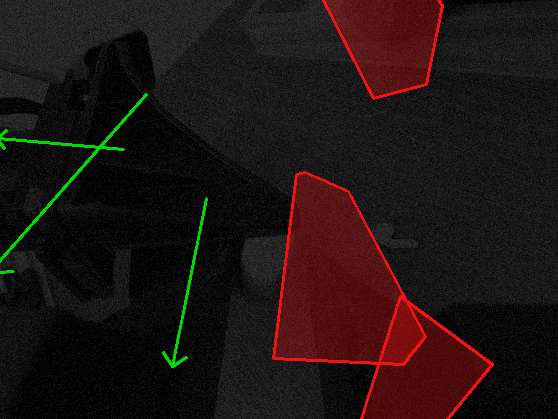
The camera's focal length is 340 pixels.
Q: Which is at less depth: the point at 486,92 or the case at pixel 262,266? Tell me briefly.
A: Pretty sure it's the case at pixel 262,266.
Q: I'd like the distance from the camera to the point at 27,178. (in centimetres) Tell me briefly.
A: The camera is 12.0 centimetres from the point at 27,178.
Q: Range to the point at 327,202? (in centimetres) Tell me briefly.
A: About 29.3 centimetres from the camera.
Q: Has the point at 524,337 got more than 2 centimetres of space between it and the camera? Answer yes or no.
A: Yes
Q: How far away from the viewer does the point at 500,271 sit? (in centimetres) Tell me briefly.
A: I'd estimate 20.7 centimetres.
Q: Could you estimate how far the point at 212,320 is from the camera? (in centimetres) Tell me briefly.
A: 10.4 centimetres from the camera.
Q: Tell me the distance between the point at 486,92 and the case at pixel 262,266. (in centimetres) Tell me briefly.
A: Best guess: 25.5 centimetres.
